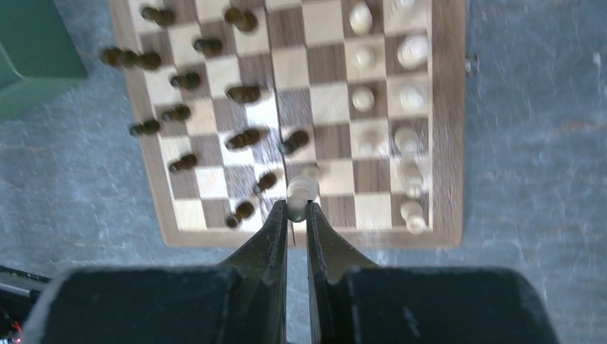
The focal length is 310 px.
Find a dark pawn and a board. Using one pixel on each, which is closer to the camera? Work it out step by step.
Dark pawn: at (245, 209), depth ≈ 27.9 cm
Board: at (289, 57), depth ≈ 24.4 cm
Compare the depths: 24.4 < 27.9
Closer: board
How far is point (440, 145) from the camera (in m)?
0.238
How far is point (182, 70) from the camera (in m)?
0.267
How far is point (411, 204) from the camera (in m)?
0.250
